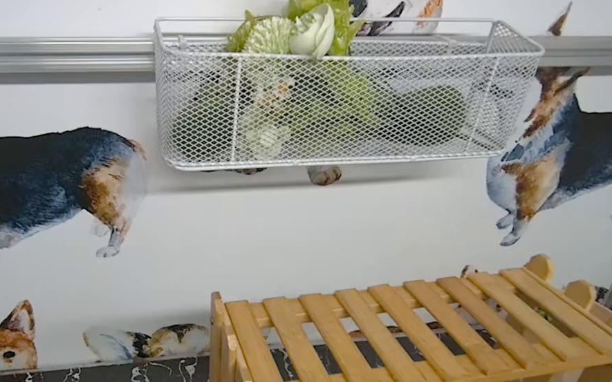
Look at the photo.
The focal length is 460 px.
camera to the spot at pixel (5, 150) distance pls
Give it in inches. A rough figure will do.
~20 inches
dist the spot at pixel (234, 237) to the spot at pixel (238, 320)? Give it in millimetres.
~331 millimetres
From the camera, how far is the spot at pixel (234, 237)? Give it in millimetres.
~655 millimetres
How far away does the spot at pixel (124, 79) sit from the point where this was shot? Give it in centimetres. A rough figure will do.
~53 centimetres
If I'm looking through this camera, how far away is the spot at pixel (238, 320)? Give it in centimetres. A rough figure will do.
~33 centimetres
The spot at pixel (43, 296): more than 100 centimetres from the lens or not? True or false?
false
